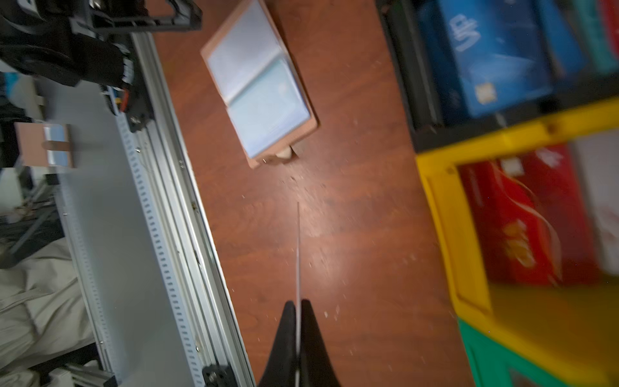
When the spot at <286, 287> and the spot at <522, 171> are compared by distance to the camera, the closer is the spot at <522, 171>.
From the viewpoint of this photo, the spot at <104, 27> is seven inches away.
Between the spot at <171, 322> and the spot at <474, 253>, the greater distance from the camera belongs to the spot at <171, 322>.
